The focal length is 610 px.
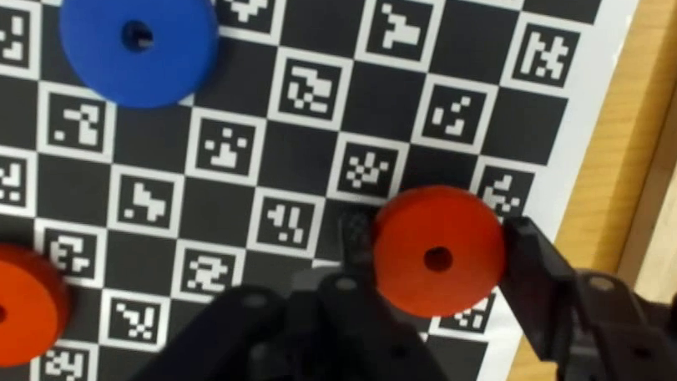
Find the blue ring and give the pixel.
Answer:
[164,68]

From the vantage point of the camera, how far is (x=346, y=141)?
0.553 ft

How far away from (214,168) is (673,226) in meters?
0.136

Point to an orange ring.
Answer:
(432, 292)

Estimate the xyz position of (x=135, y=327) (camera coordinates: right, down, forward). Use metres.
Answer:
(-0.062, 0.042, 0.187)

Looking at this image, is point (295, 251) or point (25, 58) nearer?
point (25, 58)

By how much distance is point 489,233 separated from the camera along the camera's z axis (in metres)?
0.161

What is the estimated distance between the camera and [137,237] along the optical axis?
176 mm

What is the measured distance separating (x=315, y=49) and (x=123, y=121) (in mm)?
55

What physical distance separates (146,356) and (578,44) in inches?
6.12

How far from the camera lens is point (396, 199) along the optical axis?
0.164 m

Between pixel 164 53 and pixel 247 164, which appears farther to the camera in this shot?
pixel 247 164

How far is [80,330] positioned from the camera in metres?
0.186

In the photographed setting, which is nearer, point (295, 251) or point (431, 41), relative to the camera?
point (431, 41)

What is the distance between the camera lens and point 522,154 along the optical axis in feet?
0.568

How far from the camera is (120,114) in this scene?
162 mm

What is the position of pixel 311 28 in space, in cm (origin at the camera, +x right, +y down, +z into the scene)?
(-0.7, -4.2, 15.6)

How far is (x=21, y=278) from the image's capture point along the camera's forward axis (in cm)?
16.8
